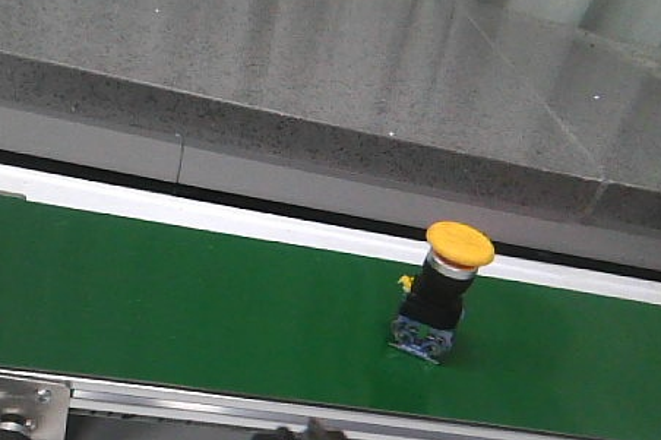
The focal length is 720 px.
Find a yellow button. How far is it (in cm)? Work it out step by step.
Position in the image: (456, 243)
Edge pixels: (428, 233), (493, 255)
Size in the image = √((493 - 428)² + (255 - 233)²) = 69 px
Physical size ≈ 3.7 cm
Depth = focal length · physical size / size in the image = 720 · 3.7 / 69 = 38.6 cm
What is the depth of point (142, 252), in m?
0.437
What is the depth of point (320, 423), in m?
0.375
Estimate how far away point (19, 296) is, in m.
0.380
